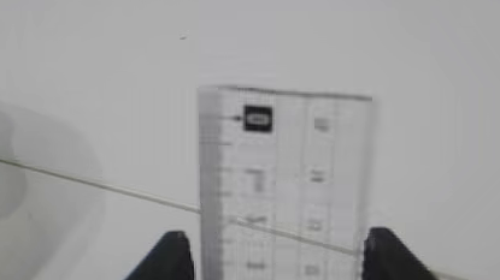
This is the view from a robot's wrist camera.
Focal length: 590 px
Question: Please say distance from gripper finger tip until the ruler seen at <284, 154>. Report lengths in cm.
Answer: 2.6 cm

